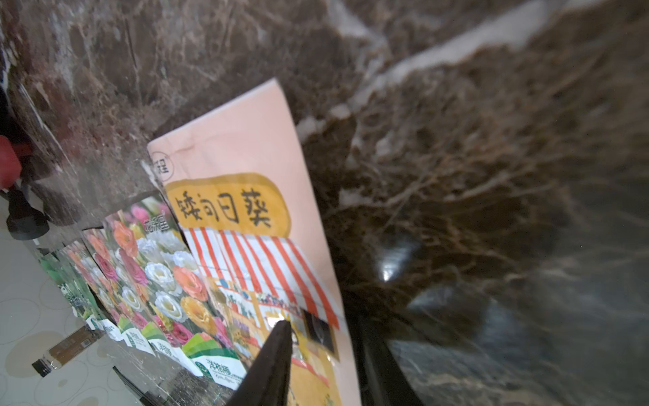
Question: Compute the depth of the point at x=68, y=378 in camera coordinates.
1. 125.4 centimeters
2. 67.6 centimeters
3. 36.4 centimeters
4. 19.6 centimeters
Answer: 2

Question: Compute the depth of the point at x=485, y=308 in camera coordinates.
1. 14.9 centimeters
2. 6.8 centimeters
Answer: 2

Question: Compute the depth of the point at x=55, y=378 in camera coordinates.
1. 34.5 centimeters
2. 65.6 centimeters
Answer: 2

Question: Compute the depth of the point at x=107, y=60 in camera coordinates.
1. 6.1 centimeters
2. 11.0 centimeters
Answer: 2

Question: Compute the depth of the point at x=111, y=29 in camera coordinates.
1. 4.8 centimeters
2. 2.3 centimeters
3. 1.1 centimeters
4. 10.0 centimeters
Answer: 4

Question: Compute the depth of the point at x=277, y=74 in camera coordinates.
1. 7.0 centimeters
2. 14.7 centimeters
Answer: 1

